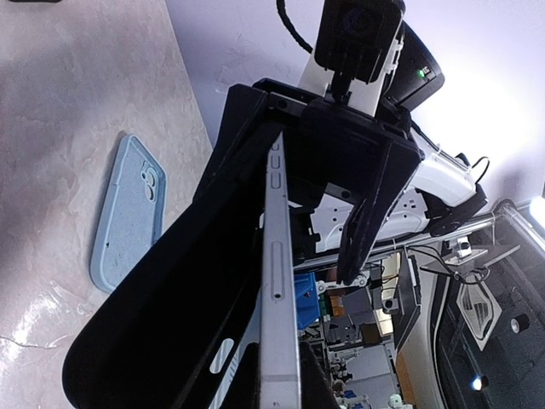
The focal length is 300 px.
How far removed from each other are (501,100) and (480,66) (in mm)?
111

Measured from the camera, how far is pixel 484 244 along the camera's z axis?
2.513 ft

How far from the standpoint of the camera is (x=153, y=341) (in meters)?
0.06

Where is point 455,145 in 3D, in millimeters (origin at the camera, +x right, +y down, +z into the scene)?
(443, -146, 634)

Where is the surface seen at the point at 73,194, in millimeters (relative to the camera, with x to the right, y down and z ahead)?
(-141, -7, 180)

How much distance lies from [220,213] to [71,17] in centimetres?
24.7

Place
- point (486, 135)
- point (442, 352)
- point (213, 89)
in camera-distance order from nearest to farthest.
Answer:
point (213, 89), point (486, 135), point (442, 352)

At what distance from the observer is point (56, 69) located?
169 millimetres

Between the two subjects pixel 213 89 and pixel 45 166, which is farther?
pixel 213 89

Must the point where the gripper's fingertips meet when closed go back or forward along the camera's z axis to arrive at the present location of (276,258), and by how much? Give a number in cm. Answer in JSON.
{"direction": "back", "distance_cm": 2.1}

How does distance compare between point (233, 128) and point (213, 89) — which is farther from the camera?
point (213, 89)

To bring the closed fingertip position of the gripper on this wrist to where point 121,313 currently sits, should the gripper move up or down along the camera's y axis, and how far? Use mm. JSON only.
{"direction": "up", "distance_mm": 27}

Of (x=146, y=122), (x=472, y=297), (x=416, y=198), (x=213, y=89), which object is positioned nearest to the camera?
(x=146, y=122)

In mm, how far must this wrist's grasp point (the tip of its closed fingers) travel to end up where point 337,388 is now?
3617

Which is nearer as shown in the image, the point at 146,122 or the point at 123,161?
the point at 123,161

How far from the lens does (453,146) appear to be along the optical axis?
637mm

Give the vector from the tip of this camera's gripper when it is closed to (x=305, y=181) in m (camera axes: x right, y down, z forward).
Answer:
(0.019, -0.066, 0.093)

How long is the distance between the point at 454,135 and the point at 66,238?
754 millimetres

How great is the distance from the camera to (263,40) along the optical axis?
0.53 meters

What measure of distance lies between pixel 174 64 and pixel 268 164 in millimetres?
410

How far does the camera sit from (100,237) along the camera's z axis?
19.7 centimetres

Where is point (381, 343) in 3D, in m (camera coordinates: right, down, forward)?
(1.406, 1.811, 3.485)

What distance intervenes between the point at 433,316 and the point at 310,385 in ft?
19.72

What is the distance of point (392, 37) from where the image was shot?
0.11 m

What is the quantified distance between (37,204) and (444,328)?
576.9cm

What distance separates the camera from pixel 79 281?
0.17 m

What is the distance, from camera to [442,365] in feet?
14.00
